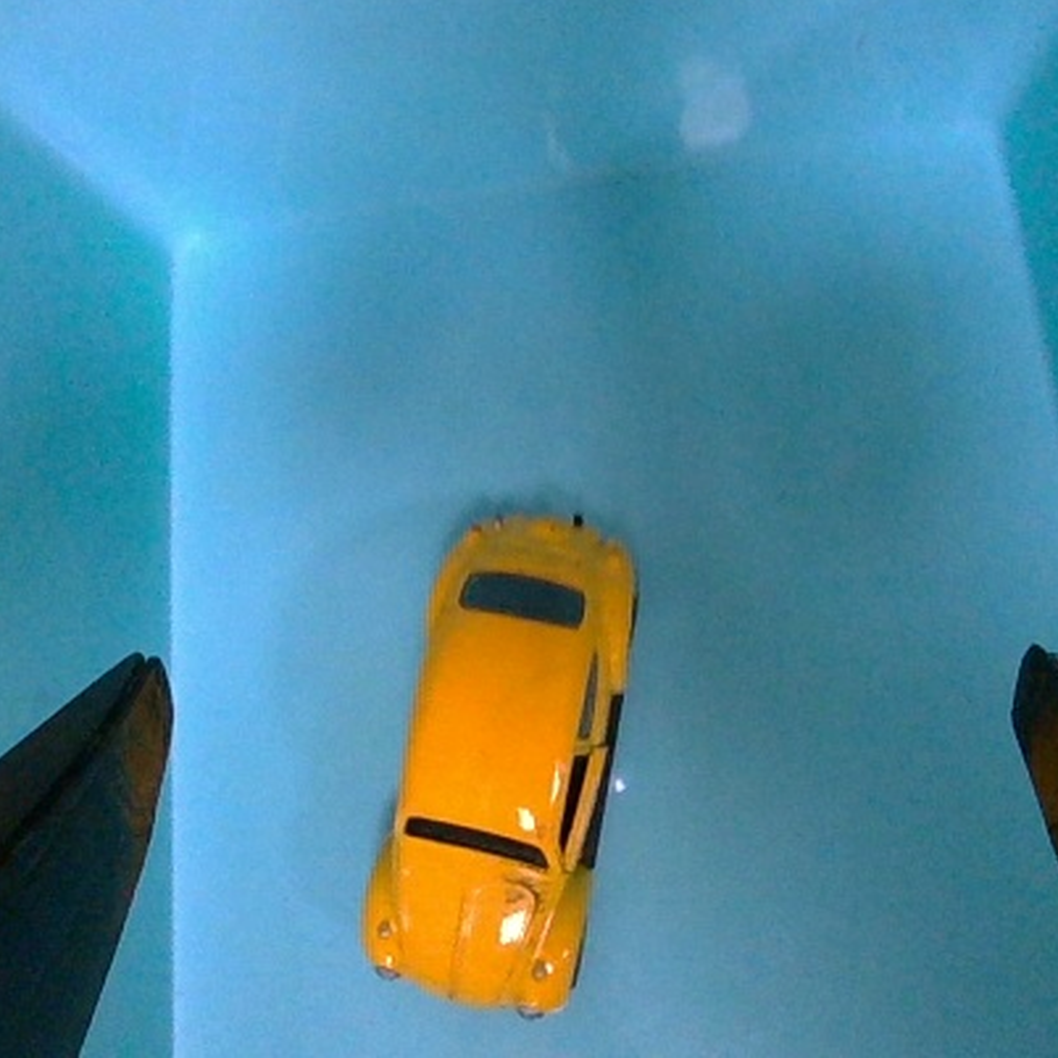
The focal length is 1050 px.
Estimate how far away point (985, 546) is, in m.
0.23
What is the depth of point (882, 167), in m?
0.25
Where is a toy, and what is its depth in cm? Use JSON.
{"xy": [506, 793], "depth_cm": 19.7}
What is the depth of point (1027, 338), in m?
0.24
